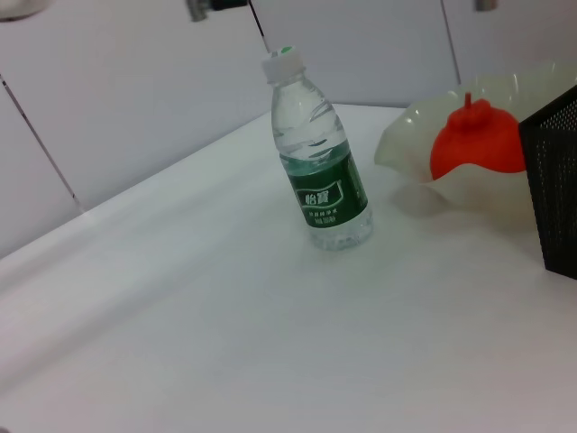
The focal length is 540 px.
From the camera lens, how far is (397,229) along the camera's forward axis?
0.486 metres

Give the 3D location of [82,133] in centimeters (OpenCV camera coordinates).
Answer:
(-32.7, -13.1, 85.0)

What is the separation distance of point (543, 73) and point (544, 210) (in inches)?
9.65

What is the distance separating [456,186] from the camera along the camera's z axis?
1.426ft

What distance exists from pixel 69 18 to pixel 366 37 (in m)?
0.427

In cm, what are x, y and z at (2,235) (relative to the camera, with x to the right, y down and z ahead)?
(-43.5, 2.7, 82.1)

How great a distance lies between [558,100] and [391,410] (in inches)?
8.36

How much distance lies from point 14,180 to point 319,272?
0.565 meters

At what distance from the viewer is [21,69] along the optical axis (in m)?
0.787

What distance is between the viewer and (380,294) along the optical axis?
416 mm

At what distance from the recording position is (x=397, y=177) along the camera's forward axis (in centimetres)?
57.6

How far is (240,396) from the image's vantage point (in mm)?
375

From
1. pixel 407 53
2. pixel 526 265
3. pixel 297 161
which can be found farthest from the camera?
pixel 407 53

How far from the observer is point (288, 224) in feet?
1.882

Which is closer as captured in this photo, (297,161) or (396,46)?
(297,161)

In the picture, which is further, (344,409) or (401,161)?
(401,161)

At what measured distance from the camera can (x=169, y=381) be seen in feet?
1.371

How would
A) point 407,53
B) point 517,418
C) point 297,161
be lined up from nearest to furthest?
point 517,418 → point 297,161 → point 407,53

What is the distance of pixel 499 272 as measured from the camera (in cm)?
38.9

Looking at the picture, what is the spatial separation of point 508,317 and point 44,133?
0.722 meters

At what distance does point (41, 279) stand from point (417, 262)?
19.05 inches

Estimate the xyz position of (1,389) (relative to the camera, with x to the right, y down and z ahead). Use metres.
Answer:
(-0.263, 0.154, 0.494)

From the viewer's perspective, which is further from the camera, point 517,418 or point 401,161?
point 401,161
